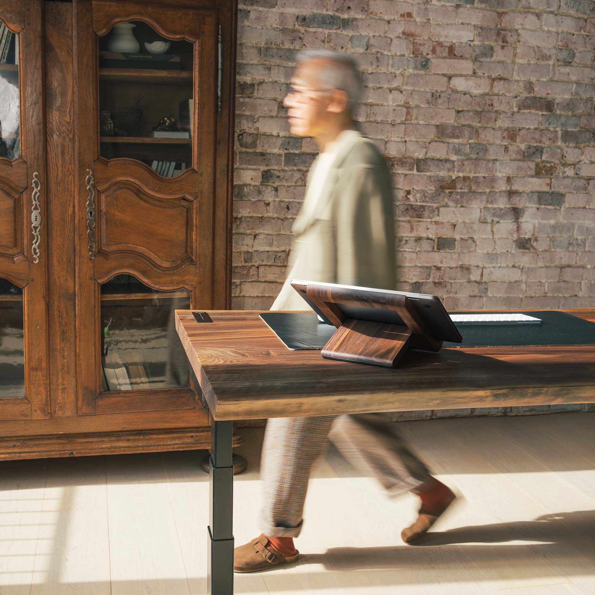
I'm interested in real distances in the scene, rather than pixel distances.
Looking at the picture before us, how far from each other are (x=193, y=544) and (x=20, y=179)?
4.79ft

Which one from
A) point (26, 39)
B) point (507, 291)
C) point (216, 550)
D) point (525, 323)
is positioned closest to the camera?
point (216, 550)

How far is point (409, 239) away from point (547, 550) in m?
1.63

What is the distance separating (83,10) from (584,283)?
9.26 ft

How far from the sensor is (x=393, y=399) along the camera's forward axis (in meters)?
1.32

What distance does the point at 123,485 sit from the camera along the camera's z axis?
8.48 ft

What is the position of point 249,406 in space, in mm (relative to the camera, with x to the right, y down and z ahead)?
(-92, 211, 1260)

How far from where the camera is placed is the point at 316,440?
1.94 m

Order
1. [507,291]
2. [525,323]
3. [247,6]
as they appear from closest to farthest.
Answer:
[525,323]
[247,6]
[507,291]

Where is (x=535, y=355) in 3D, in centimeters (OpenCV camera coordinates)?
(59, 14, 160)

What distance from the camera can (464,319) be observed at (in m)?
1.99

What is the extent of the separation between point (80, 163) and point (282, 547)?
1.56m

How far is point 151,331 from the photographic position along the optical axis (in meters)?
2.71

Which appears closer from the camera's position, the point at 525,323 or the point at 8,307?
the point at 525,323

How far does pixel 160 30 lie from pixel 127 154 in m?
0.48

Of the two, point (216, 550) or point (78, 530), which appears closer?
point (216, 550)

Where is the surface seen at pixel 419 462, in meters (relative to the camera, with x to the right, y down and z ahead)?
(0.37, 0.50, 1.95)

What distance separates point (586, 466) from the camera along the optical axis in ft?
9.57

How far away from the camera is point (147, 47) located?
2.49m

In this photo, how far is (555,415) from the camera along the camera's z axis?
360cm

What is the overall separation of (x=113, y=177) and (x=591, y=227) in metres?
2.52

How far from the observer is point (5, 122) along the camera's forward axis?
242cm

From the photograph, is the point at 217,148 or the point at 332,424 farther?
the point at 217,148
